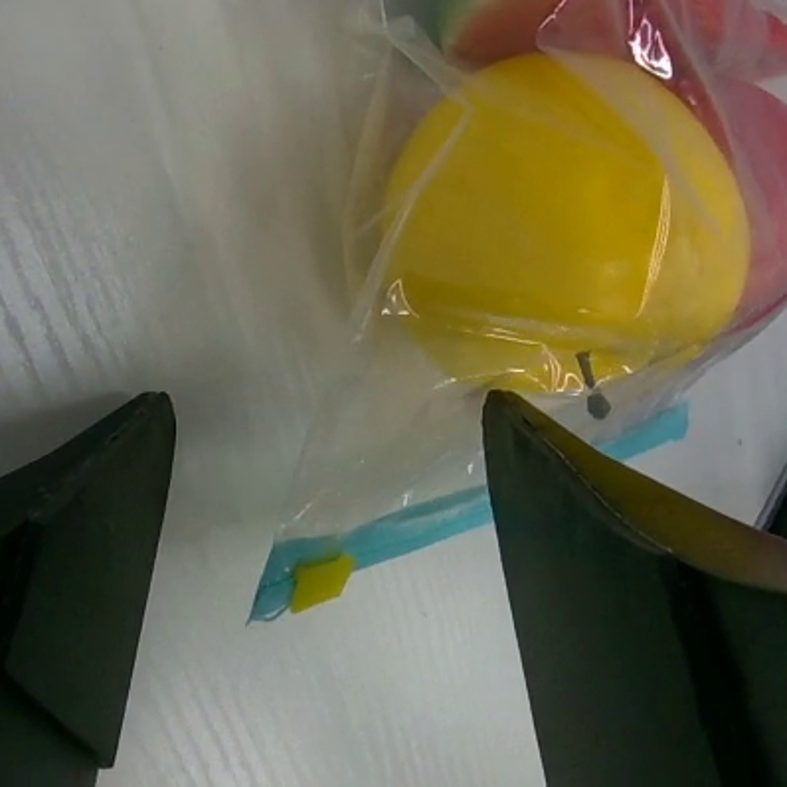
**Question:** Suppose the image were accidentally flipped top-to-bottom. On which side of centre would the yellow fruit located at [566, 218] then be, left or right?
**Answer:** Right.

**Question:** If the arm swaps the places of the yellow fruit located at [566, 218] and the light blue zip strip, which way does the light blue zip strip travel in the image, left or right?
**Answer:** Right.

